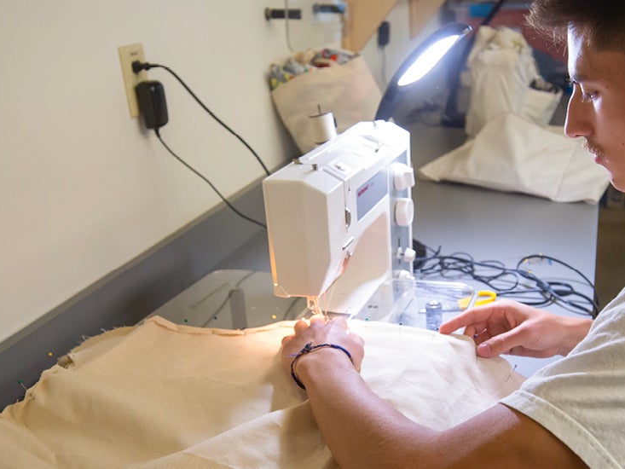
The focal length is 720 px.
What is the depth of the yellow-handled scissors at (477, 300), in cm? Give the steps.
Edges: (457, 302), (497, 294)
Physical size across the line of sight ≈ 7.3 cm
Apparent size = sqrt((497 - 457)^2 + (302 - 294)^2) = 41 px
Depth = focal length * physical size / apparent size = 720 * 7.3 / 41 = 128.2 cm
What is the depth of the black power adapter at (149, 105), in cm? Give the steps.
Edges: (148, 80), (155, 130)
Physical size across the line of sight ≈ 9.5 cm
Apparent size = sqrt((155 - 148)^2 + (130 - 80)^2) = 50 px
Depth = focal length * physical size / apparent size = 720 * 9.5 / 50 = 136.8 cm
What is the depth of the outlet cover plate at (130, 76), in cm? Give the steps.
Edges: (128, 44), (139, 116)
Physical size across the line of sight ≈ 13.3 cm
Apparent size = sqrt((139 - 128)^2 + (116 - 44)^2) = 73 px
Depth = focal length * physical size / apparent size = 720 * 13.3 / 73 = 131.2 cm
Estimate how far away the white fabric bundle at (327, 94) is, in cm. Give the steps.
Edges: (281, 122), (374, 77)
Physical size across the line of sight ≈ 26.5 cm
Apparent size = sqrt((374 - 281)^2 + (122 - 77)^2) = 103 px
Depth = focal length * physical size / apparent size = 720 * 26.5 / 103 = 185.2 cm
